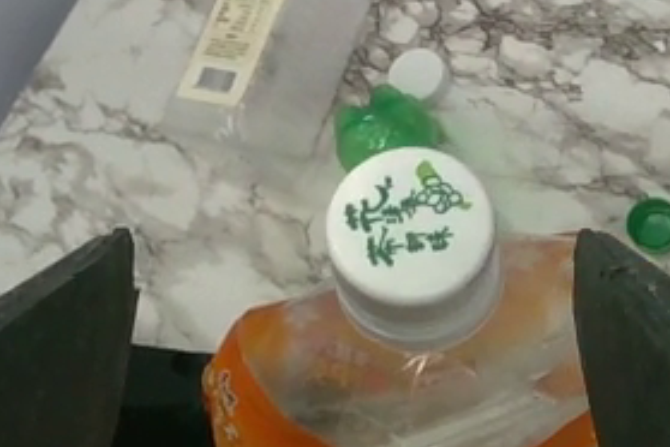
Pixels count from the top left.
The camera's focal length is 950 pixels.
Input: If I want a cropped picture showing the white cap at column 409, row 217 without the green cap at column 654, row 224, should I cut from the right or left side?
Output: right
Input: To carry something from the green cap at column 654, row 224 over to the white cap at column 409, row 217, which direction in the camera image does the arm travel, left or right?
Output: left
